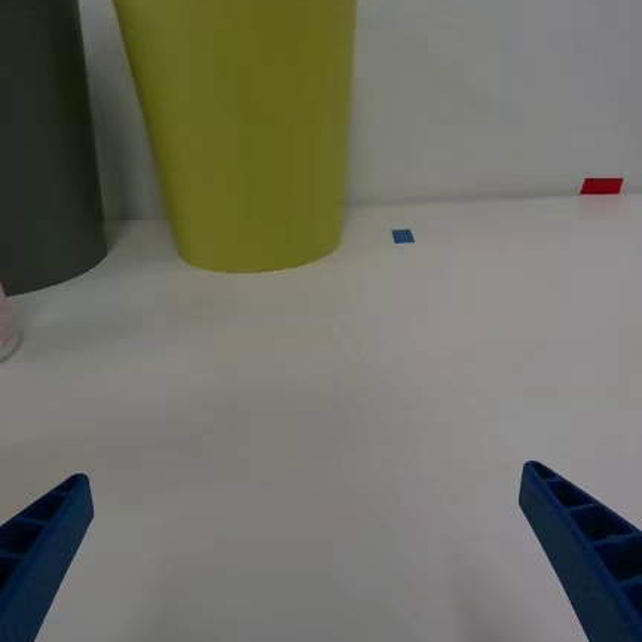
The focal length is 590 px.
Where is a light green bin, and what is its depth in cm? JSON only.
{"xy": [245, 101], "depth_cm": 43.1}
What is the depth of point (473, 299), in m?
0.435
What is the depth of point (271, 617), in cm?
21.2
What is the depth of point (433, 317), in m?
0.414
